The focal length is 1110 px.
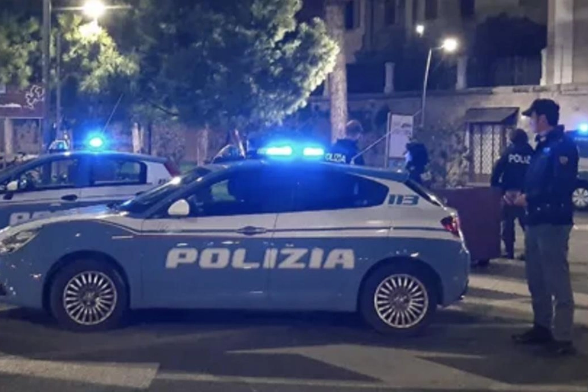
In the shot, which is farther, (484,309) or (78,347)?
(484,309)

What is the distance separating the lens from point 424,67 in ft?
138

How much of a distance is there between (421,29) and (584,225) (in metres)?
23.1

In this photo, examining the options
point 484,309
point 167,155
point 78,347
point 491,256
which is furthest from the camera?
point 167,155

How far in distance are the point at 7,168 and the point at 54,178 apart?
1.99 ft

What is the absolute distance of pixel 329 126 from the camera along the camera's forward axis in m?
37.4

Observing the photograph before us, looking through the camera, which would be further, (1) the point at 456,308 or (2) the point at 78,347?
(1) the point at 456,308

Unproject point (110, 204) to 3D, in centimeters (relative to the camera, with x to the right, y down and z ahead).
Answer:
(-178, 9, 1084)

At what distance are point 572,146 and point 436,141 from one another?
25640 mm

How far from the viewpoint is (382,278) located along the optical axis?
9820 millimetres

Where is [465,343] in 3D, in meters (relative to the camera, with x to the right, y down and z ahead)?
(1.47, 1.27, 9.55)

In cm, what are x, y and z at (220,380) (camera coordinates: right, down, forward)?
(-53, 133, 801)

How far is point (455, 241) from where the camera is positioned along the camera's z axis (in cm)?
991

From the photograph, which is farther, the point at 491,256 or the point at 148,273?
the point at 491,256

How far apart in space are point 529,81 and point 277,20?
17.4 meters

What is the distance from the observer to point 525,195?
29.8 feet

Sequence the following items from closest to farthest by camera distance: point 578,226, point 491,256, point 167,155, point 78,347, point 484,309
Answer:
1. point 78,347
2. point 484,309
3. point 491,256
4. point 578,226
5. point 167,155

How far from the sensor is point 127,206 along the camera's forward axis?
10070 millimetres

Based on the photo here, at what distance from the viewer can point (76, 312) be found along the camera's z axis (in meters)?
9.70

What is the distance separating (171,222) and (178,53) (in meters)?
17.5

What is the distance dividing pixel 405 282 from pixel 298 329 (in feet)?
3.51

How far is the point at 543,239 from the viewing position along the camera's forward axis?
8945 millimetres

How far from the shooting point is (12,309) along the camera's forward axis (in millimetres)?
10875
